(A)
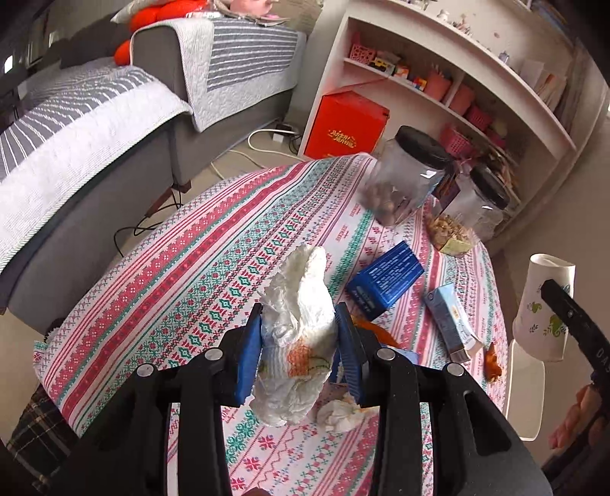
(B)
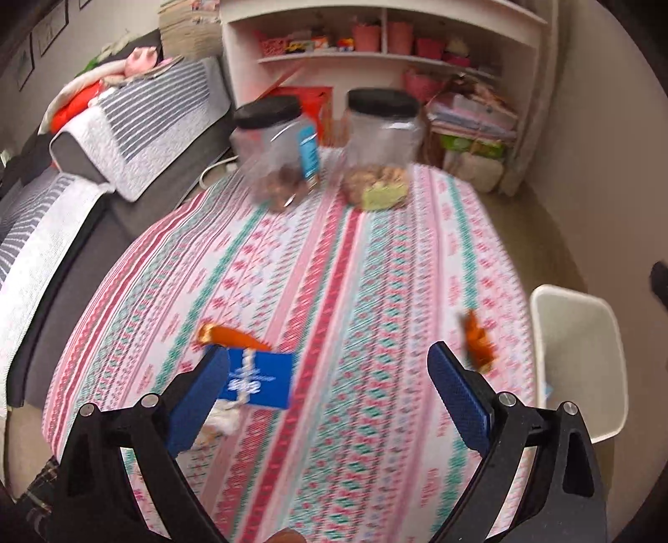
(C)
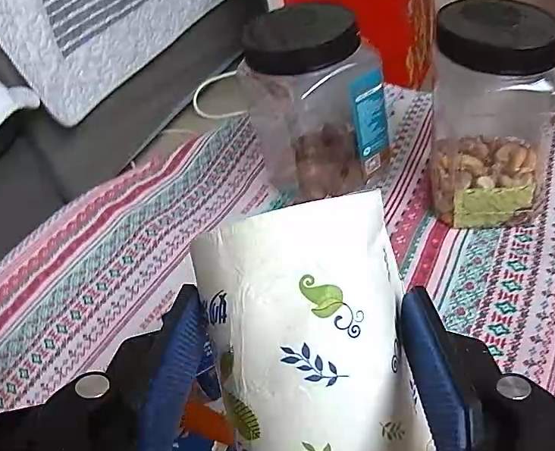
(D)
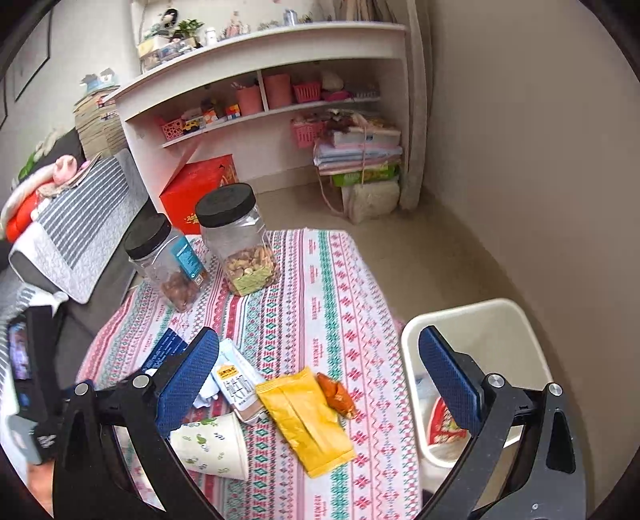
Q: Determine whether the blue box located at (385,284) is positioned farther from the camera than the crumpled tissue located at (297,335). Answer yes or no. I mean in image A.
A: yes
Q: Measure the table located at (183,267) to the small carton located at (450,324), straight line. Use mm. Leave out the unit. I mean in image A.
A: 363
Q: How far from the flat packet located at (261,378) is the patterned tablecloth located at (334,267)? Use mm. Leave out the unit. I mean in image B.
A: 155
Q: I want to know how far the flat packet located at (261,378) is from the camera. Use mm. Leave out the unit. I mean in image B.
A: 216
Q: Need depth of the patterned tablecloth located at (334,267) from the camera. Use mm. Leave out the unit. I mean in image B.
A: 310
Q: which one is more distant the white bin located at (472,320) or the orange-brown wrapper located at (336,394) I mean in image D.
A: white bin
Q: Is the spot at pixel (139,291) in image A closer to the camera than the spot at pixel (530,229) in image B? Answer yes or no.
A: yes
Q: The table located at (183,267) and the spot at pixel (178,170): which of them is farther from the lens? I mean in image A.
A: spot at pixel (178,170)
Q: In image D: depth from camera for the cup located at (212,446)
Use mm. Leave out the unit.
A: 187
